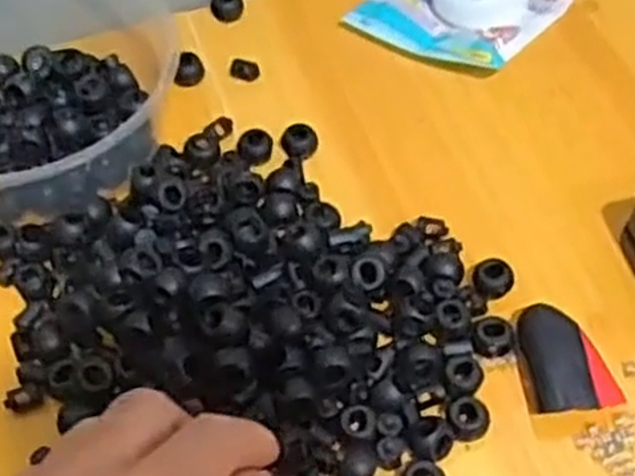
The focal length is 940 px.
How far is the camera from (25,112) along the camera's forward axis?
476 millimetres

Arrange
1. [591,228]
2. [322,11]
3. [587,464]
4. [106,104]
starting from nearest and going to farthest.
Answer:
[587,464], [591,228], [106,104], [322,11]

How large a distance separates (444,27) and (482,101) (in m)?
0.059

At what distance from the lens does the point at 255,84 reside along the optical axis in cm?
49.9

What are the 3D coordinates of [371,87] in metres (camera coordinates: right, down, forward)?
(0.028, -0.078, 0.489)

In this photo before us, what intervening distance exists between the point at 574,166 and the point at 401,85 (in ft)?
0.327

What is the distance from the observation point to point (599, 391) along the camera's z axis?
0.364m

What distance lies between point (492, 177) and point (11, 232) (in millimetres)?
226

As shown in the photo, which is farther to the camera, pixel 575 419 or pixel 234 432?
pixel 575 419

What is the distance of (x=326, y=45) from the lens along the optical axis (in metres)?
0.511

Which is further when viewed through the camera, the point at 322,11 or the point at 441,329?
the point at 322,11

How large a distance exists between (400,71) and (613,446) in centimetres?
22.8

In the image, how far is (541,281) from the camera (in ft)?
1.356

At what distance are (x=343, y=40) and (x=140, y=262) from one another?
18.8 centimetres

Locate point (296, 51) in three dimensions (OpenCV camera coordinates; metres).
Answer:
(-0.011, -0.100, 0.511)

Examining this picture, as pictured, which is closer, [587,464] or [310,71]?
[587,464]

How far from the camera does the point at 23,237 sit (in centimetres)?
42.9

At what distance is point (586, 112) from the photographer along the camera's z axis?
471 millimetres

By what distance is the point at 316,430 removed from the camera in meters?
0.364

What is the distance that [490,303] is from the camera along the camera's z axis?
0.405m

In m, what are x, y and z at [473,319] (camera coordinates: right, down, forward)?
(0.066, 0.035, 0.393)

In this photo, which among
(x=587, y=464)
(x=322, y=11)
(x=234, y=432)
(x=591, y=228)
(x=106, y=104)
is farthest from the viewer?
(x=322, y=11)

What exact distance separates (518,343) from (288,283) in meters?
0.101
